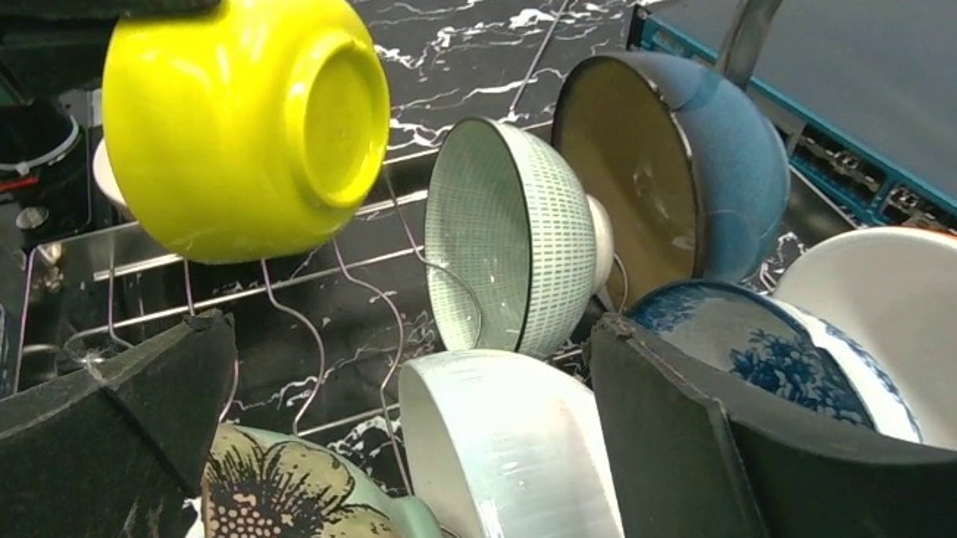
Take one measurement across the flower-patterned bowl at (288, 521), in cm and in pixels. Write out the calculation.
Physical span: about 5.8 cm
Edges: (203, 509), (428, 509)
Span in the image = 428 - 203 = 225 px
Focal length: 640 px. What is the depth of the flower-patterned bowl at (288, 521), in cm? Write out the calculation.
Distance = focal length * physical span / span in the image = 640 * 5.8 / 225 = 16.5 cm
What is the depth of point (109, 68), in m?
0.182
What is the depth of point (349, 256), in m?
0.388
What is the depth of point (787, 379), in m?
0.200
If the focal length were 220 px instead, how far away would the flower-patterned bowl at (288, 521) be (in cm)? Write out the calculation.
Distance = focal length * physical span / span in the image = 220 * 5.8 / 225 = 5.7 cm
